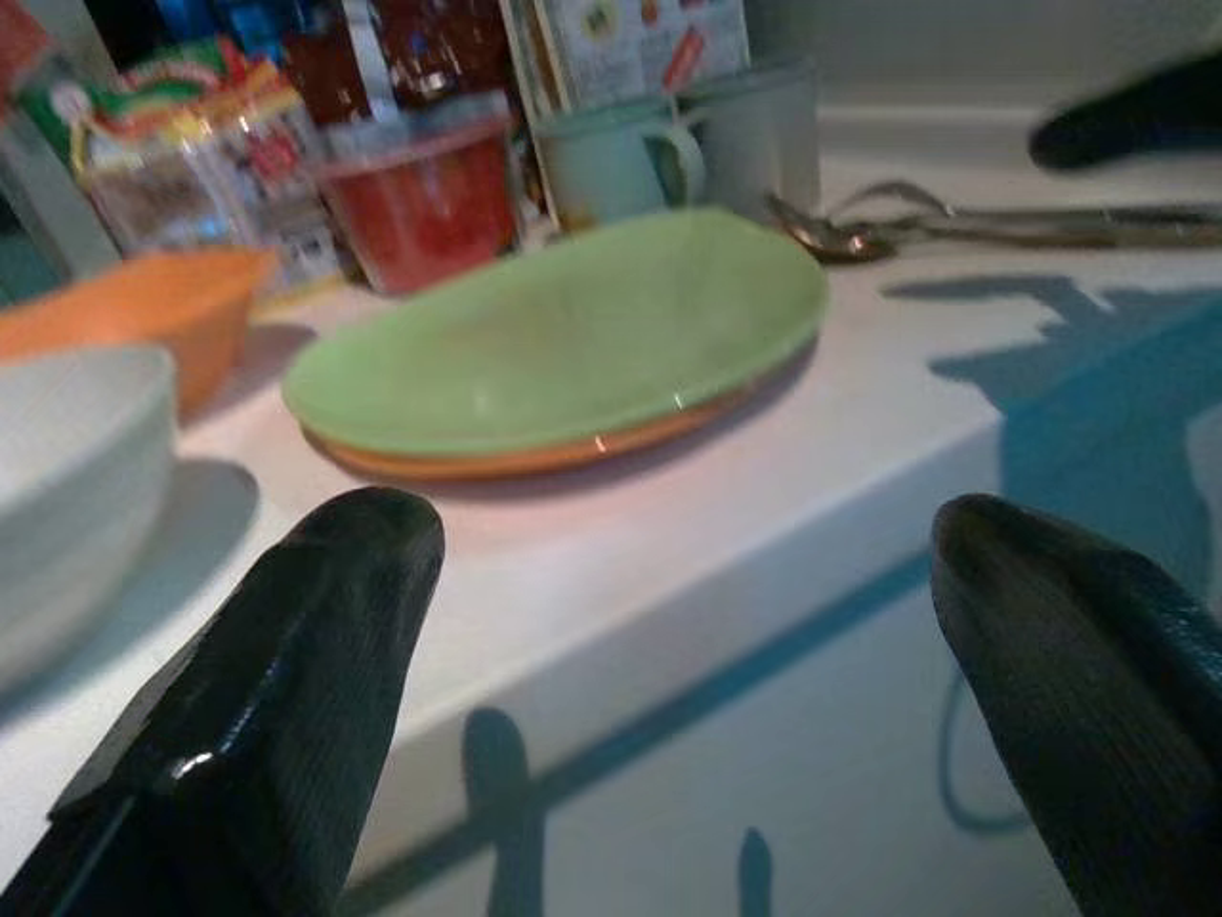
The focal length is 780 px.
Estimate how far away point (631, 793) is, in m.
0.25
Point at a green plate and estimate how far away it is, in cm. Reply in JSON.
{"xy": [537, 377], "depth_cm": 31.2}
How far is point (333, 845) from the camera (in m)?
0.07
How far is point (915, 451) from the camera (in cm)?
22.3
